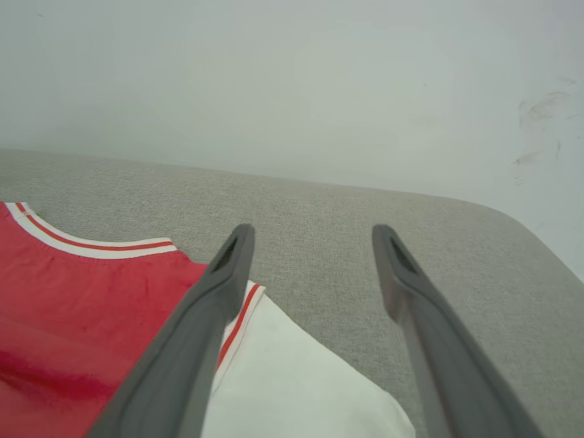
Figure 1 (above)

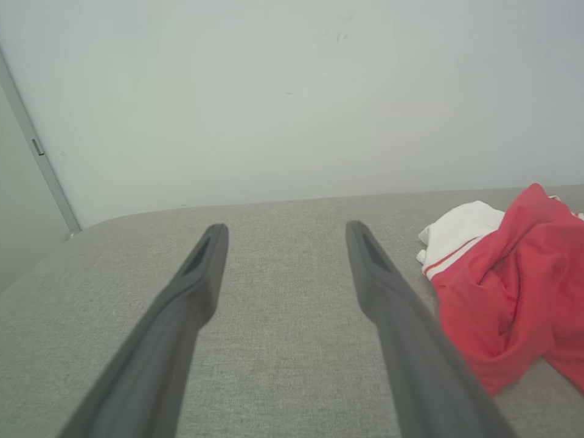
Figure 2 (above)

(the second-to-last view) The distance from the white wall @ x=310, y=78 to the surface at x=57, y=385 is 483 mm.
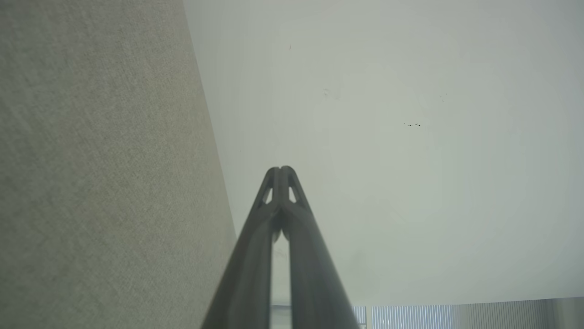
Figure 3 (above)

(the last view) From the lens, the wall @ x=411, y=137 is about 642 mm away.
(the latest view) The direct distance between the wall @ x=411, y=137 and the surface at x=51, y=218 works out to 720 mm.
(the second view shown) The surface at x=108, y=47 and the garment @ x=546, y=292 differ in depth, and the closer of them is the garment @ x=546, y=292.
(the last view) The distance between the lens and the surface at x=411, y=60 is 528 mm.
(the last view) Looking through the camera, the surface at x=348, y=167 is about 707 mm away.
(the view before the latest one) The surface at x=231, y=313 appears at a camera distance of 284 mm.
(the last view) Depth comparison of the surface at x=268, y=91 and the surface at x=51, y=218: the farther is the surface at x=268, y=91.
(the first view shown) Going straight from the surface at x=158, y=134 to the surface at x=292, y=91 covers 259 mm.
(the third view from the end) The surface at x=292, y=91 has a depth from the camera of 499 mm.
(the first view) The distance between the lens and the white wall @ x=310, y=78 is 486 mm.
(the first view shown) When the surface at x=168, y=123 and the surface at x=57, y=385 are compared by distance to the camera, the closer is the surface at x=57, y=385.
